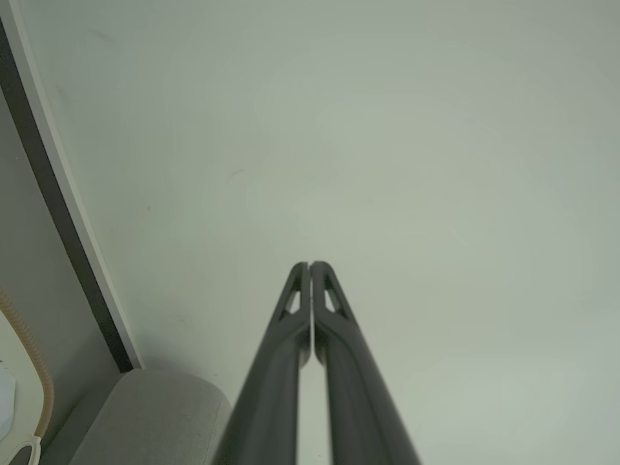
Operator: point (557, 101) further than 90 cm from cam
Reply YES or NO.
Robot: NO
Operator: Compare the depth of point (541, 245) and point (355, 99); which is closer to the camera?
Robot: point (355, 99)
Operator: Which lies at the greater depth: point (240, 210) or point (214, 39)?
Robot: point (240, 210)
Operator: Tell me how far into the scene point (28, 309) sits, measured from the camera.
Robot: 54.1 cm
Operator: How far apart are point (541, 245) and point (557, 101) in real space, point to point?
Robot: 27.2 cm
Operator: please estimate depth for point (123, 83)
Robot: 49.3 cm
